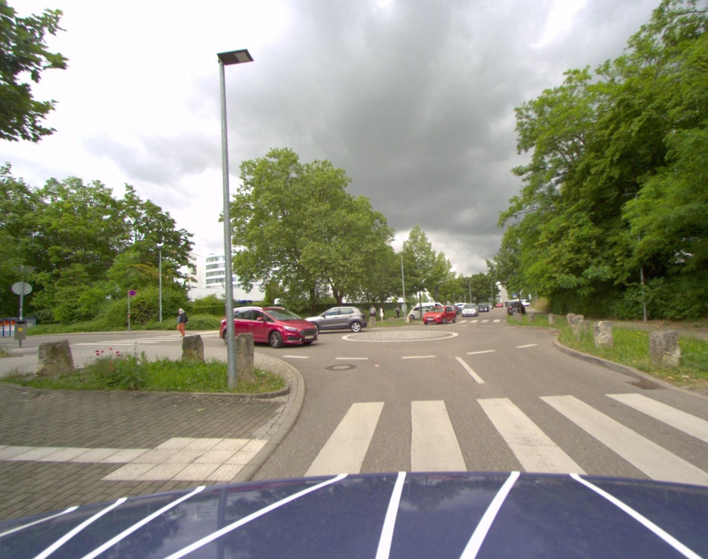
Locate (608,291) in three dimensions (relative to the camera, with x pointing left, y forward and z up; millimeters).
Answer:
(-14384, 16886, -616)

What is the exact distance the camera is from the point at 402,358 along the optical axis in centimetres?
1028

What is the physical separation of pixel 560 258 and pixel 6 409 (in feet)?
64.7

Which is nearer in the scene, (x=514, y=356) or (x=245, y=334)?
(x=514, y=356)

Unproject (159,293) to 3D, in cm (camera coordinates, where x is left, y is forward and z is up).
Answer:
(1510, 2943, -125)

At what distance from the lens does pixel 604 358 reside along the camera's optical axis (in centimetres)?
659

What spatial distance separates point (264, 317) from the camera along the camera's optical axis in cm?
1398

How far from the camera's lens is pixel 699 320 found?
1015 centimetres

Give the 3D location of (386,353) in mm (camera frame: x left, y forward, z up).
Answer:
(-1180, 11298, -2564)

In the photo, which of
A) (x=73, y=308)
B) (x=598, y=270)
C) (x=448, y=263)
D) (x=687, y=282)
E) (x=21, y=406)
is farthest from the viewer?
(x=448, y=263)

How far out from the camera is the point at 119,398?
244 inches

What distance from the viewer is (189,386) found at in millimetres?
6655

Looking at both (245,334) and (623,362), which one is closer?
(623,362)

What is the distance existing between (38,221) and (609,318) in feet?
165

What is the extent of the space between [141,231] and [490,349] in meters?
39.2

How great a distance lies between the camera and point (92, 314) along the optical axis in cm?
3221

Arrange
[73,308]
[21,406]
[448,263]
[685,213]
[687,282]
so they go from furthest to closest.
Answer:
[448,263] > [73,308] > [687,282] > [685,213] > [21,406]

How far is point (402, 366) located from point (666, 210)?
31.5 ft

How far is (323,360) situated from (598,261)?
1486cm

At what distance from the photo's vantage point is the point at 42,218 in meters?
39.3

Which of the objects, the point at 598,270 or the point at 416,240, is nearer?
the point at 598,270

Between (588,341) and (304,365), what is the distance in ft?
27.8

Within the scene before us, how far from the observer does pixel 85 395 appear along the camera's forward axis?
651 centimetres
